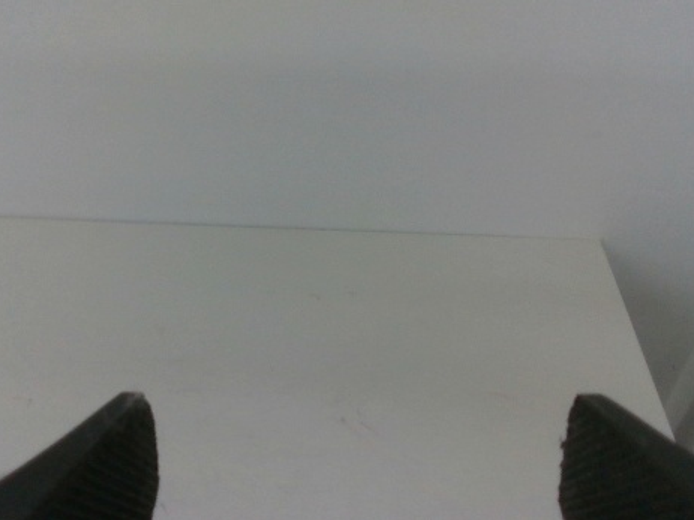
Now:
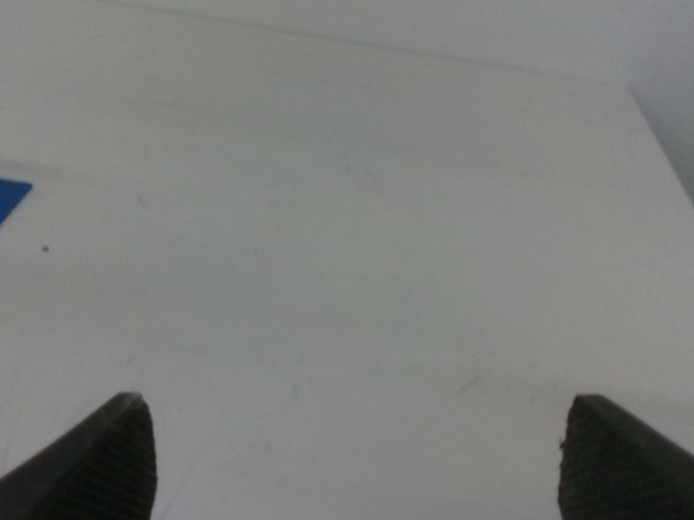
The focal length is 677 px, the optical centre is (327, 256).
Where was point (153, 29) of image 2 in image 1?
[154, 254]
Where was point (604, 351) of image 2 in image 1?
out of view
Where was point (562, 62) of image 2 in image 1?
[533, 228]
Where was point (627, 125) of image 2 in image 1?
[596, 300]
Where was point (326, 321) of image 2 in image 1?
out of view
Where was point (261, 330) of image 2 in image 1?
out of view
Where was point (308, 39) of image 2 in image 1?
[295, 237]
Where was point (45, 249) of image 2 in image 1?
out of view
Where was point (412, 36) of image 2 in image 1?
[391, 221]
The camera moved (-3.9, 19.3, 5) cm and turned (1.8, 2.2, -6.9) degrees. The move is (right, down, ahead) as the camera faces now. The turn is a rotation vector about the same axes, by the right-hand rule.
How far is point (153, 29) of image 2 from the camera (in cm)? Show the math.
Same point in image 1: (154, 254)
Lens distortion: small
With the camera's turn undone = (154, 254) rotated by (-1.8, -2.2, 6.9) degrees = (126, 253)
Parallax in y = 253 - 29 = 224 px
Pixels from centre = 253 - 256 = -3 px
Depth = (focal length * move down - pixels from centre * move ahead) / parallax = (677 * 19.3 - (-3) * 5) / 224 = (13066.1 - (-15)) / 224 = 13081.1 / 224 = 58.4 cm
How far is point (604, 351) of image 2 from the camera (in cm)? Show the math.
Same point in image 1: out of view, so can't triangulate
Depth ≈ 33.7 cm
